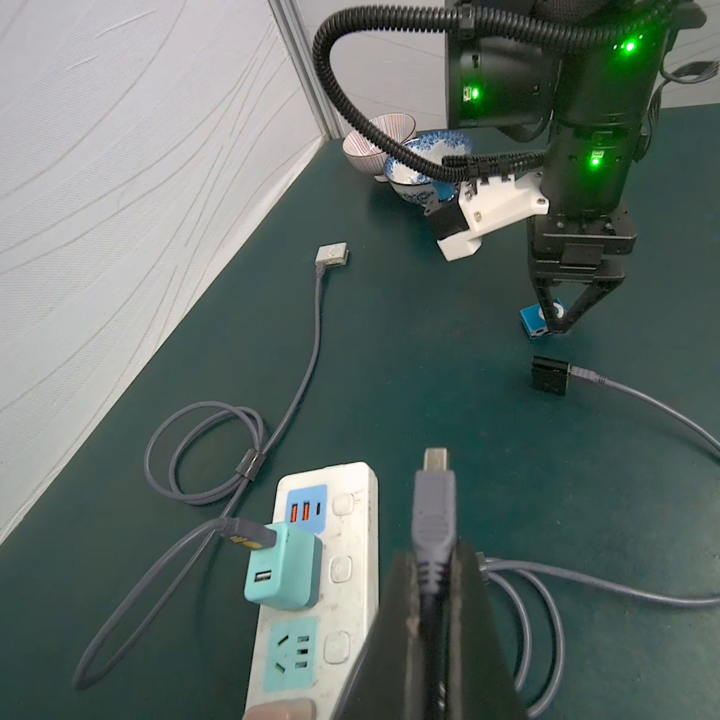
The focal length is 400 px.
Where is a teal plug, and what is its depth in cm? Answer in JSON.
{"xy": [283, 576], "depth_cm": 23.8}
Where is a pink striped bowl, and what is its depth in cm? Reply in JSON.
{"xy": [371, 163], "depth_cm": 57.8}
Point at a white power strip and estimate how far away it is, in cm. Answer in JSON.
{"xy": [323, 633], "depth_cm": 25.5}
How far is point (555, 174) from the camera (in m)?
0.25
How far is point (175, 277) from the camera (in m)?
0.56
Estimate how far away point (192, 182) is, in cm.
56.7
